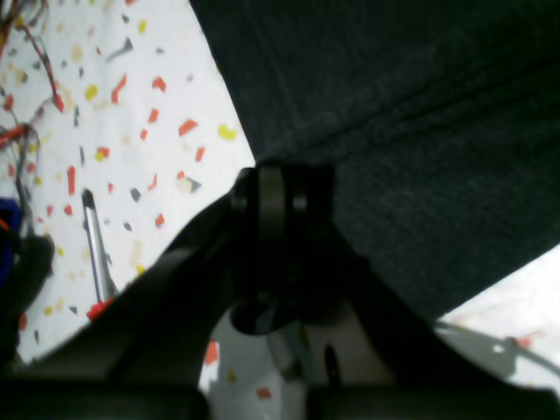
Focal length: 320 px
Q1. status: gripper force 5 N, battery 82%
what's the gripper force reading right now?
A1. the gripper force is 5 N.

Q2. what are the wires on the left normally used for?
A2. carrying power or signals

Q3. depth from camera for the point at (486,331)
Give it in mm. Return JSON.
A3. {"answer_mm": 115}

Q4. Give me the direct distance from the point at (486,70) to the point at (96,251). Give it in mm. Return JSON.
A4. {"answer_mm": 217}

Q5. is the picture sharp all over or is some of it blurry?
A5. the dark shape close to the camera at the bottom is quite blurry.

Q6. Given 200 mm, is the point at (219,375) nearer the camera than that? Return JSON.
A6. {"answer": true}

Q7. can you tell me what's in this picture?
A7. a dark gripper is reaching toward a dark folded cloth on a white surface with colorful speckles, with a thin metal tool and some wires off to the left.

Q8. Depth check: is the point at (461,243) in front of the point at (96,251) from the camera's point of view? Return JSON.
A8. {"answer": true}

